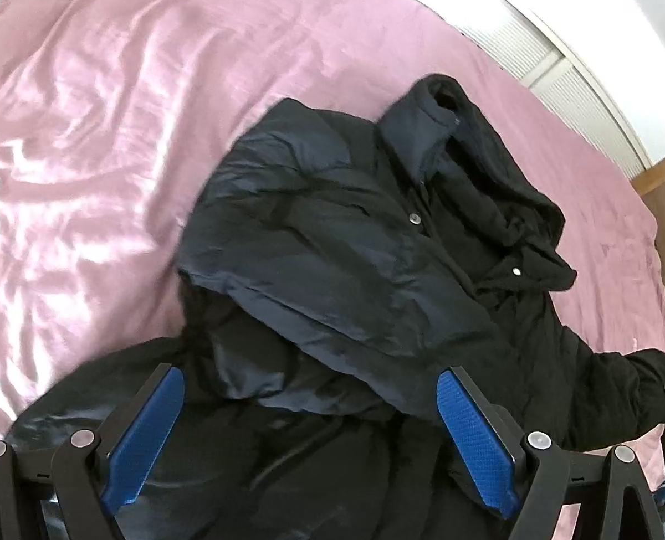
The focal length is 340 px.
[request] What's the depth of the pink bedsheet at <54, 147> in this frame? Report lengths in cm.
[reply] 24 cm.
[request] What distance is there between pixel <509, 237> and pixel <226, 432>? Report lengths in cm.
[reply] 44 cm.
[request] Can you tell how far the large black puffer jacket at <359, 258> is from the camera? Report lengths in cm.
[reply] 27 cm.
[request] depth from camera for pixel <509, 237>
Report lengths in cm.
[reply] 45 cm.
